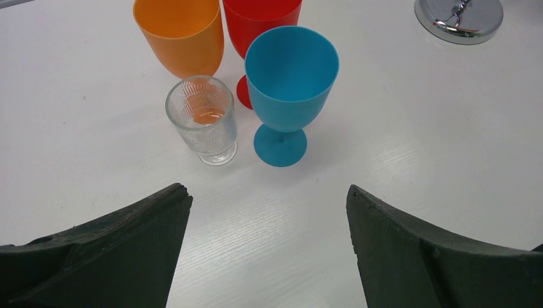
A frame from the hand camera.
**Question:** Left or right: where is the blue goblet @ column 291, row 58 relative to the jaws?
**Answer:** With respect to the fingers, the blue goblet @ column 291, row 58 is located on the right.

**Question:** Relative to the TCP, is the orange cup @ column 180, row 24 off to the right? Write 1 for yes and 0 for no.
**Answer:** 0

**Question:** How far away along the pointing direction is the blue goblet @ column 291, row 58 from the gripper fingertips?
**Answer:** To be level with the blue goblet @ column 291, row 58, the gripper must still advance 18 centimeters.

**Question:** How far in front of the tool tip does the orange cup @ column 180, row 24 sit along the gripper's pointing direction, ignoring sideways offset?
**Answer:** Along where the gripper points, the separation between its tips and the orange cup @ column 180, row 24 is 22 centimeters.

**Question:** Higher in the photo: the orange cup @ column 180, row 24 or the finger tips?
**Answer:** In the photo, the orange cup @ column 180, row 24 appears higher than the finger tips.

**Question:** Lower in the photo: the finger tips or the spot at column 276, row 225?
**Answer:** In the photo, the spot at column 276, row 225 appears lower than the finger tips.

